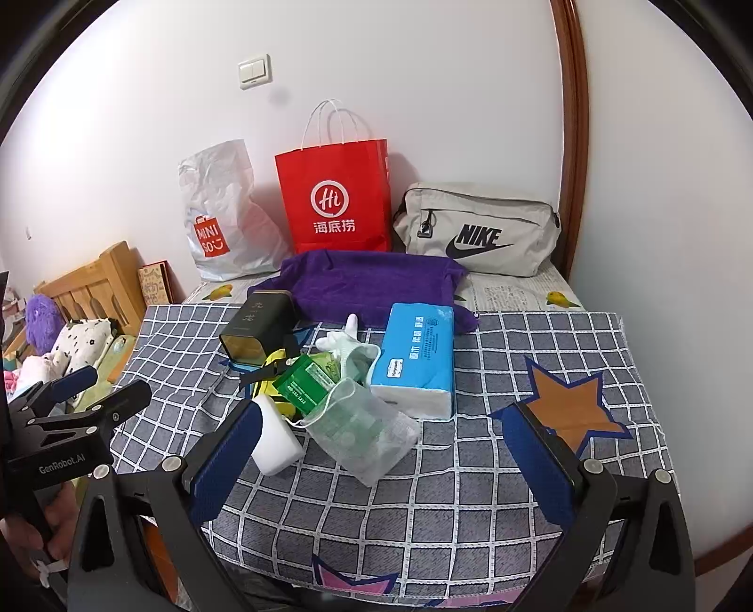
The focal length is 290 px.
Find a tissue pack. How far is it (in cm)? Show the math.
Position in the image: (412, 377)
Edge pixels: (379, 358), (452, 362)
Size in the image = √((452 − 379)² + (362 − 358)²) = 73 px
Actual size ≈ 8.4 cm
Depth = focal length × actual size / size in the image = 290 × 8.4 / 73 = 33.4 cm
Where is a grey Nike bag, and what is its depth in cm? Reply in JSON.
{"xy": [471, 224], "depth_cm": 55.6}
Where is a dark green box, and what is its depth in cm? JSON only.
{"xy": [257, 330], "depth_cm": 38.6}
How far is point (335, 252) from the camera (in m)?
0.639
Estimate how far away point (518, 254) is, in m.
0.555
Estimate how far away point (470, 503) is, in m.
0.229
